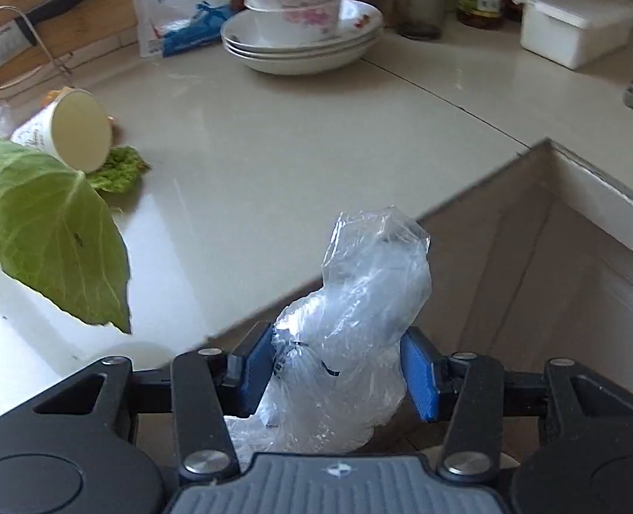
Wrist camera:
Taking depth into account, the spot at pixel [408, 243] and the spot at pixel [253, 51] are 34.6 centimeters apart.
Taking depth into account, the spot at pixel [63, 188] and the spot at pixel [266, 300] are 13.7 centimeters apart.
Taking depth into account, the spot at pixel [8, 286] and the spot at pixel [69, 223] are 19.1 centimeters apart.
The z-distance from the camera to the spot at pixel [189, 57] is 51.4 centimeters.
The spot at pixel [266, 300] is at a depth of 25.5 centimeters.
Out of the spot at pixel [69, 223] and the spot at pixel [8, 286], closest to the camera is the spot at pixel [69, 223].
